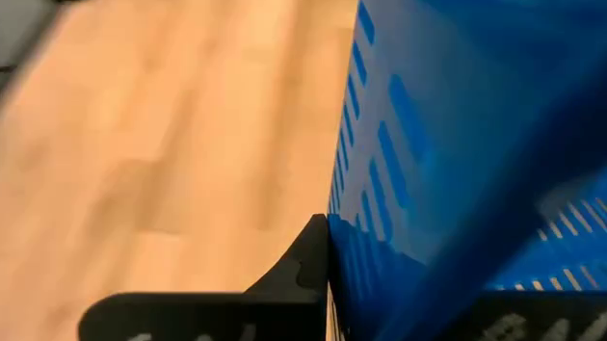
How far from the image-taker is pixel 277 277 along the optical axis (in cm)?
6.2

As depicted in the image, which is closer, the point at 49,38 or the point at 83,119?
the point at 83,119

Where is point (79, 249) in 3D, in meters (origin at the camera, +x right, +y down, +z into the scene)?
(-0.219, 0.077, 0.300)

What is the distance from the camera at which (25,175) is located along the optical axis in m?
0.325

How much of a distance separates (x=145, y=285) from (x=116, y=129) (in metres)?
0.185

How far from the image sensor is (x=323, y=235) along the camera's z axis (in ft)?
0.282

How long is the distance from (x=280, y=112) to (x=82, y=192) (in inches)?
9.39

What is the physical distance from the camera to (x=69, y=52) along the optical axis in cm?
40.1

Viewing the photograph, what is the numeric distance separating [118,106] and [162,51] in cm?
10.1

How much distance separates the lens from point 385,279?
0.198 ft

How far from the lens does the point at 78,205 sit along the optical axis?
318 mm

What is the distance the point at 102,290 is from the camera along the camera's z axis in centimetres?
28.7

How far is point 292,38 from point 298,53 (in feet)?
0.103

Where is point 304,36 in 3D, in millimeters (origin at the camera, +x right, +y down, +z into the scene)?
(2, -199, 464)

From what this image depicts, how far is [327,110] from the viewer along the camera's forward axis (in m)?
0.409

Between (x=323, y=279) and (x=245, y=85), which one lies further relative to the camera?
(x=245, y=85)

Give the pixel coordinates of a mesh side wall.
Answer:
(365,237)
